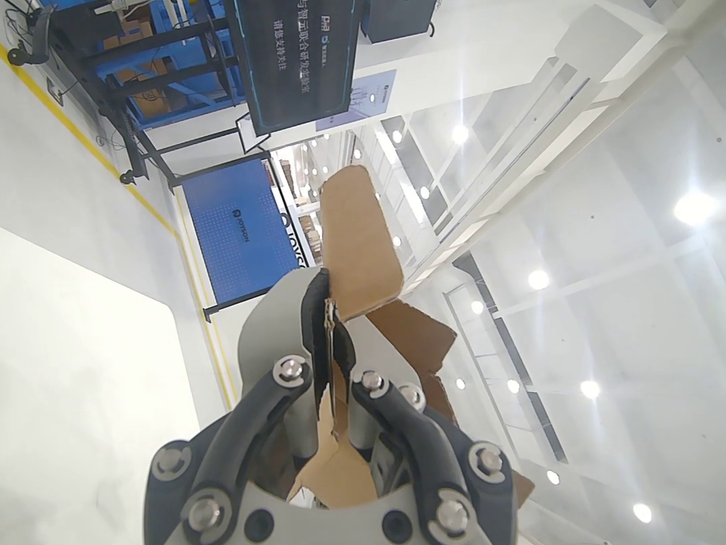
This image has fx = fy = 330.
For this image, determine the depth of the blue panel.
The blue panel sits about 327 cm away.
Range to the dark display screen?
That's 180 cm.
What's the blue panel's width?
I'd say 85 cm.
